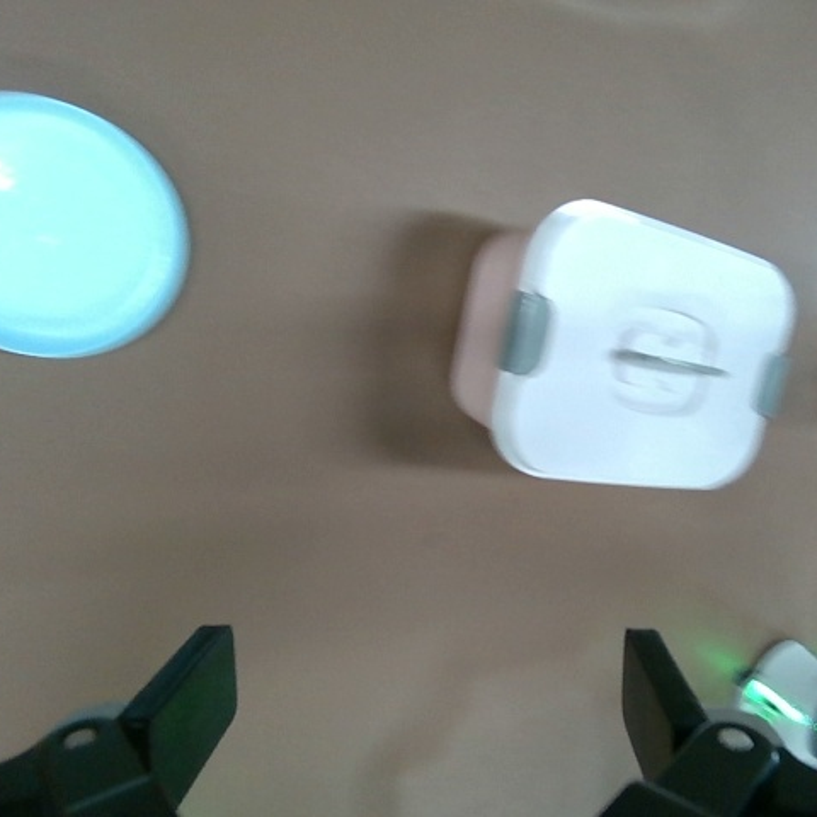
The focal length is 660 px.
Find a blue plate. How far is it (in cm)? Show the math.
Position in the image: (53, 230)
Endpoints: (54, 99), (54, 356)
Size in the image = 356 − 99 = 257 px
Actual size ≈ 18.6 cm
Distance = focal length × actual size / size in the image = 660 × 18.6 / 257 = 47.8 cm
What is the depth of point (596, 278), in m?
0.552
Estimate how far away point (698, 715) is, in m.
0.116
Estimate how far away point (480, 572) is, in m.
0.765
